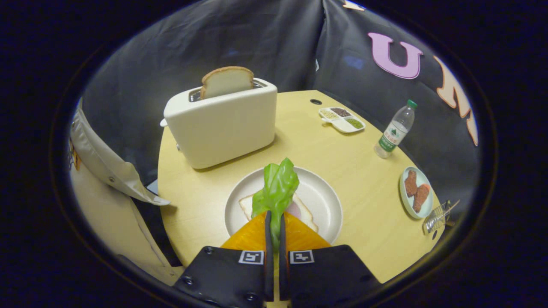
Say how far the surface at (x=365, y=143) is from the surface at (x=214, y=141). -> approx. 430 mm
Let me know the depth of the surface at (x=243, y=137). -> approx. 270 mm
How far back from the lens is the surface at (x=248, y=134)? -> approx. 272 mm
Is the surface at (x=214, y=141) more in the foreground than the surface at (x=351, y=107)? -> yep
